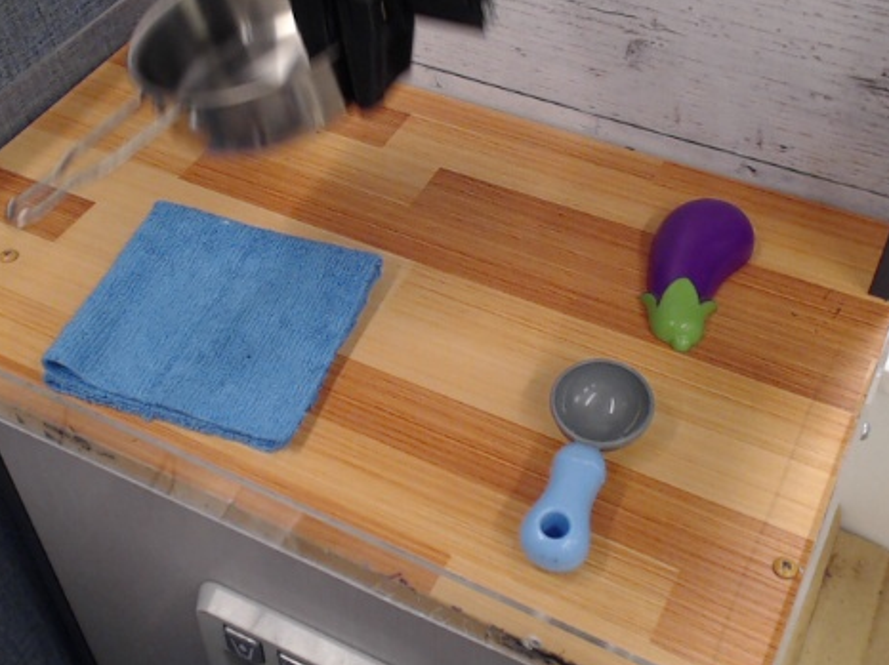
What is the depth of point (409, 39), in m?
0.415
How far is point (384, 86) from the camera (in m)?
0.407
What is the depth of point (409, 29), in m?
0.412
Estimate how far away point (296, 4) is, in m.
0.396
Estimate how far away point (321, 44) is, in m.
0.404
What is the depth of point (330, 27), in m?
0.406
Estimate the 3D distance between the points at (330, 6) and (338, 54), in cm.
2.0
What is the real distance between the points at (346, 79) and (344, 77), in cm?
0.2
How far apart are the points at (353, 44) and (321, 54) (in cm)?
1.7
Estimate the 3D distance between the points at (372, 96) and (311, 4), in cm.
3.9
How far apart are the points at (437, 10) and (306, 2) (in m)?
0.047
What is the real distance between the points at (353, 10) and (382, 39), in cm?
1.3
